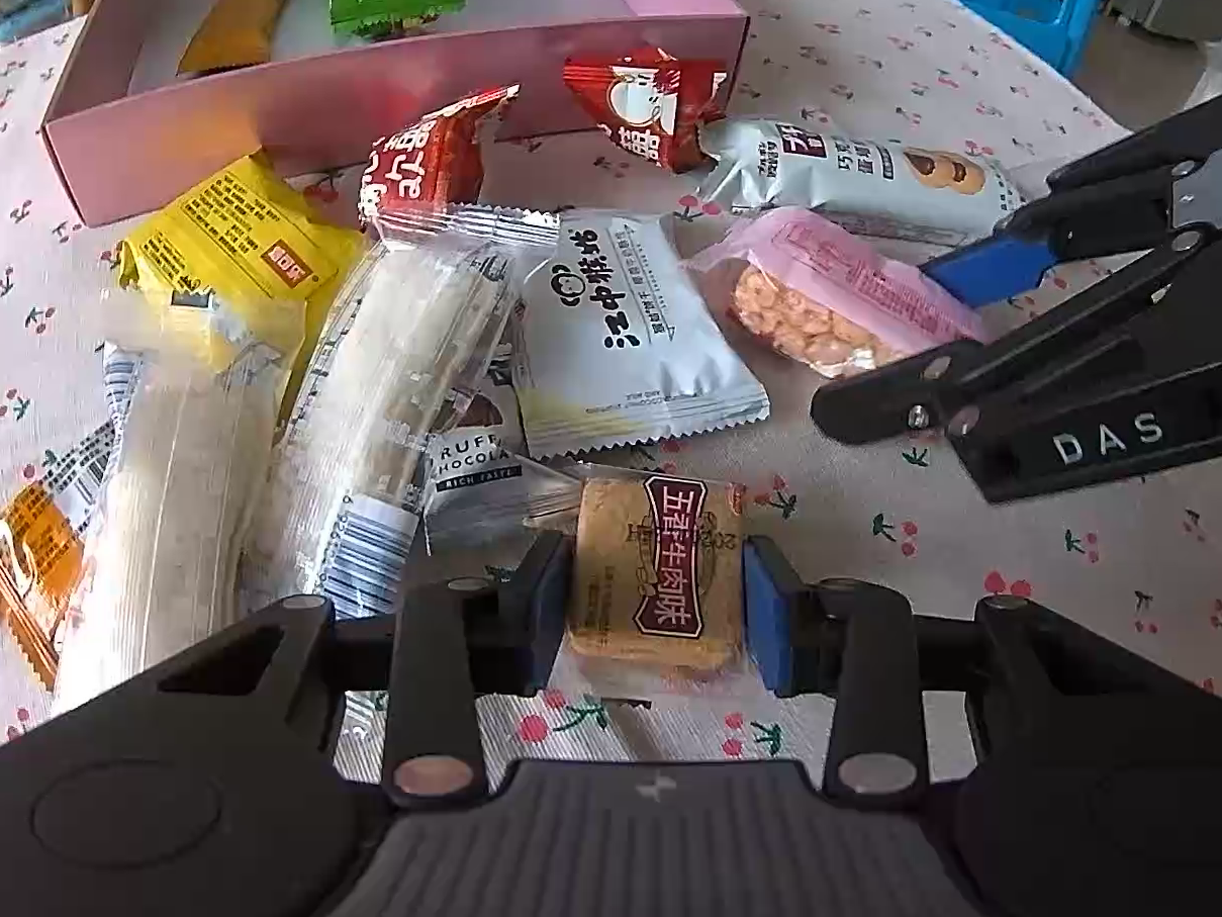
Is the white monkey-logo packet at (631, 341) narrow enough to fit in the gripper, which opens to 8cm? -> Yep.
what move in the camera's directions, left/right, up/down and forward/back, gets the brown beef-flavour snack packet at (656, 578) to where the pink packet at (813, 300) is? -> Right 4.1cm, then up 5.9cm, then forward 5.1cm.
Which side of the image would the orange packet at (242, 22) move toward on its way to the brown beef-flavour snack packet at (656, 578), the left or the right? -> Right.
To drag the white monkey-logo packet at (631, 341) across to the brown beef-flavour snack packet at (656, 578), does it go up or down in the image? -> Down.
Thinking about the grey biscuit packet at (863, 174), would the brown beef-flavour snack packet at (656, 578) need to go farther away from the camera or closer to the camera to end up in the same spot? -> Farther.
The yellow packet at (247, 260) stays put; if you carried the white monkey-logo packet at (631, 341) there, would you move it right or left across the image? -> Left.
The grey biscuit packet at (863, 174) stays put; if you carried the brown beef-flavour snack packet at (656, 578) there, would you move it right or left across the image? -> Right.
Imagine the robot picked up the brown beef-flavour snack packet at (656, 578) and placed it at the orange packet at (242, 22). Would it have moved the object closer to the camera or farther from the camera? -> Farther.
